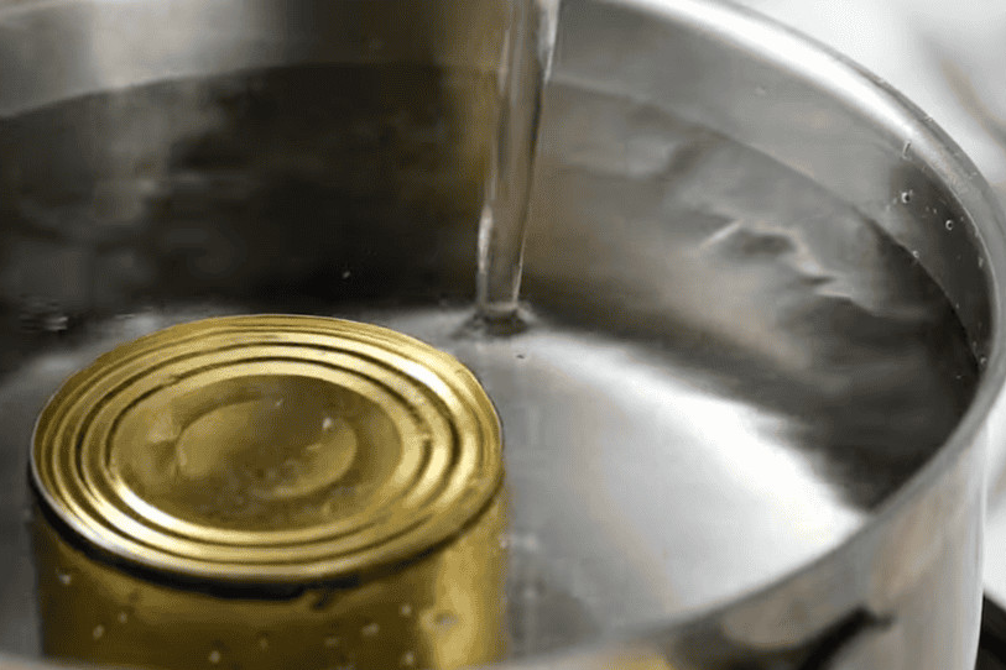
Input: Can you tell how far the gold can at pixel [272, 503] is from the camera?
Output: Approximately 0.428 meters
